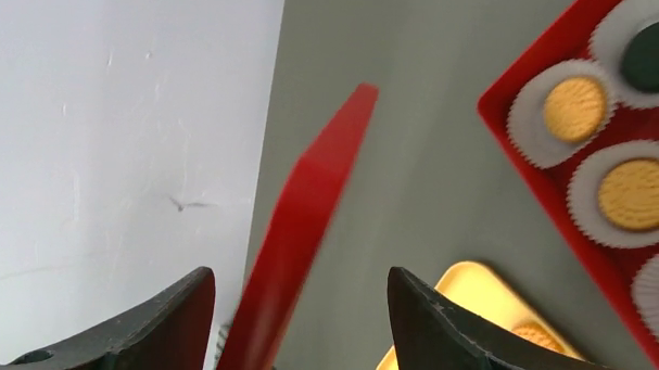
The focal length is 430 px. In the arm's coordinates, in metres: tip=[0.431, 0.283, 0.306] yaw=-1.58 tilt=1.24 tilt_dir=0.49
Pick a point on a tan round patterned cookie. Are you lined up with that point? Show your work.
Tan round patterned cookie: at (629, 191)
Spot straight below the gripper: (591, 268)
Offset right in the image ≈ 0.019 m
Offset up in the image ≈ 0.054 m
Image right, in the arm's axes = (cos(yaw), sin(yaw)) = (cos(-1.58), sin(-1.58)) = (-0.009, -1.000)
Image up, in the arm's axes = (-sin(yaw), cos(yaw)) = (1.000, -0.009)
Move = offset right * image right + offset up * image up = 0.019 * (-0.009, -1.000) + 0.054 * (1.000, -0.009) = (0.054, -0.019) m
New position = tip + move = (0.431, 0.283) + (0.054, -0.019) = (0.485, 0.264) m
Distance to move = sqrt(0.054^2 + (-0.019)^2) = 0.057 m
Lined up (within 0.02 m)? 0.057 >= 0.02, so no
